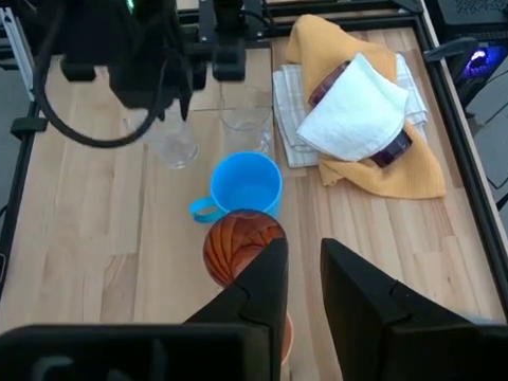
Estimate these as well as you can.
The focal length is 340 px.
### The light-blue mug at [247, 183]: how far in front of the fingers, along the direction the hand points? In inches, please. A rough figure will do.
14

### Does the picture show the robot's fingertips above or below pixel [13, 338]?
above

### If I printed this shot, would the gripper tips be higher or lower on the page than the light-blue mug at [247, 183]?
lower

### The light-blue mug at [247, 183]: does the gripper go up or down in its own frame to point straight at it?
down

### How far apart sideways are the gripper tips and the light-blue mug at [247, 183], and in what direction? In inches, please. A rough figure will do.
left: 2

